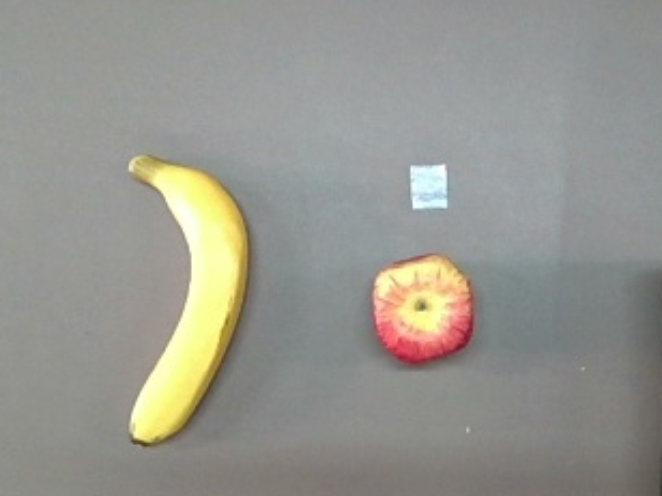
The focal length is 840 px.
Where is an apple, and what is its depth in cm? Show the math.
Location: (422, 297)
Edge pixels: (411, 258), (436, 358)
Apparent size = sqrt((436 - 411)**2 + (358 - 258)**2) = 103 px
True size ~ 6.3 cm
Depth = focal length * true size / apparent size = 840 * 6.3 / 103 = 51.4 cm
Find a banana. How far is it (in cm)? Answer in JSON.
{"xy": [207, 213], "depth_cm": 53.6}
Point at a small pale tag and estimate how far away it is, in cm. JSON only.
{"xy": [426, 179], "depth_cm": 56.6}
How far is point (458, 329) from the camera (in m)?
0.511
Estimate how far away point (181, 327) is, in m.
0.540
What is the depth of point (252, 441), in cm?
57.3
